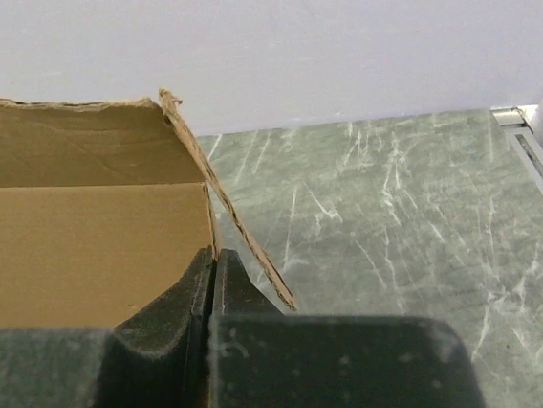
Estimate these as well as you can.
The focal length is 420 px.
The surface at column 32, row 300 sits 20.9 centimetres from the camera.
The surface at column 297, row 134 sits 51.4 centimetres from the camera.
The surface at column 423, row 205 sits 43.1 centimetres from the camera.
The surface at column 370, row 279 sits 38.2 centimetres from the camera.
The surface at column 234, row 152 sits 50.3 centimetres from the camera.
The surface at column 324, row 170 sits 47.3 centimetres from the camera.
